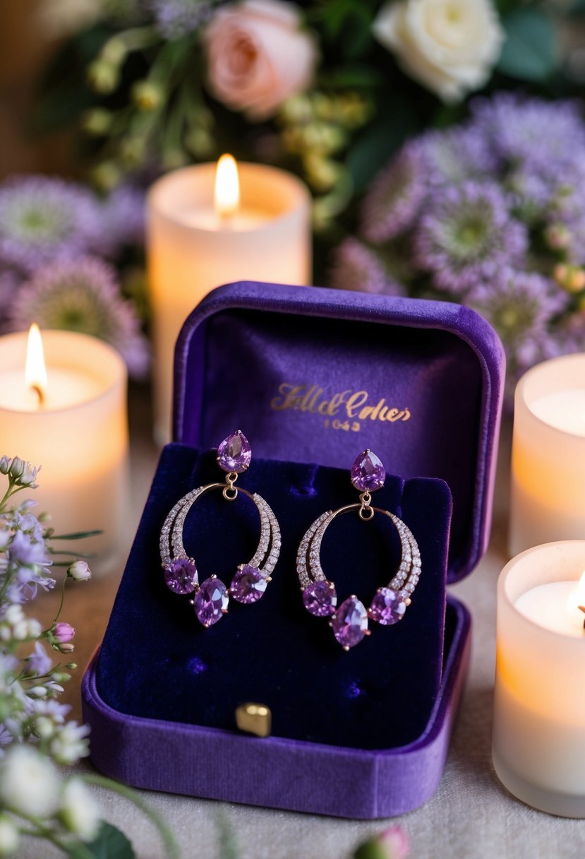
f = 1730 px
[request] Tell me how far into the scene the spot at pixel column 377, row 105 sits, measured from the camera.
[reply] 547 millimetres.
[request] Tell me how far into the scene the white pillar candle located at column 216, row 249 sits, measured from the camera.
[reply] 481 millimetres.
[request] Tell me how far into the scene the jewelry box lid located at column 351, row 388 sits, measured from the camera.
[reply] 417 millimetres.
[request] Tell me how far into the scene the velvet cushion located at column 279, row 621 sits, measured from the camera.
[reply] 380 millimetres.
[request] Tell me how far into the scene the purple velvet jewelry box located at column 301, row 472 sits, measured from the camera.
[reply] 399 millimetres.
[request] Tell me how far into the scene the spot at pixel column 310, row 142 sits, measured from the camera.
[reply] 525 millimetres.
